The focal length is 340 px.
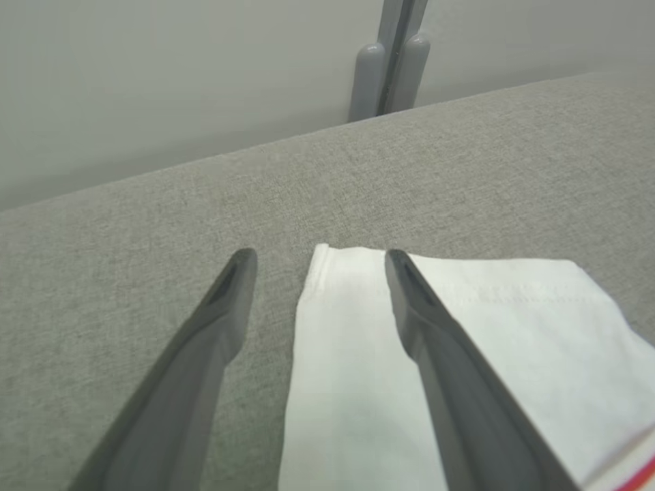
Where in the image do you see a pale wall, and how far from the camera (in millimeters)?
(99, 82), 368 millimeters

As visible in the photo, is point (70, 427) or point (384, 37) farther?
point (384, 37)

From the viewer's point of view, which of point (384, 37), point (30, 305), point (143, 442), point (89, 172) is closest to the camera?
point (143, 442)

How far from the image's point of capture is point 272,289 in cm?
14.4

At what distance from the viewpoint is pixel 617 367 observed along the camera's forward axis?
12.3 centimetres

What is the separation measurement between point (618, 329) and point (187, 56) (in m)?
0.44

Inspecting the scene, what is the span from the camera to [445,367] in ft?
0.22

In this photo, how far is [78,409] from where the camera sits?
0.12 meters

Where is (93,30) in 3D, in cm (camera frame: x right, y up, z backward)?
(-23.6, 21.8, -32.2)

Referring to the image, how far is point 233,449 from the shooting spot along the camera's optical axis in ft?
0.37

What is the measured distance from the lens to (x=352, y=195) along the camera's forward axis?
0.562 ft

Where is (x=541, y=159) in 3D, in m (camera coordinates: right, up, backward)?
(0.120, 0.049, -0.183)

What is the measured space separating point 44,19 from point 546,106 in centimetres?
44.6

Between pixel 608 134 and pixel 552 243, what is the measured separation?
10.3cm

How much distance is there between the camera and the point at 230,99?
1.409 feet

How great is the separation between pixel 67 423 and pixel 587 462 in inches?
7.06

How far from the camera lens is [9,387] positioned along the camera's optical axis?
0.409ft
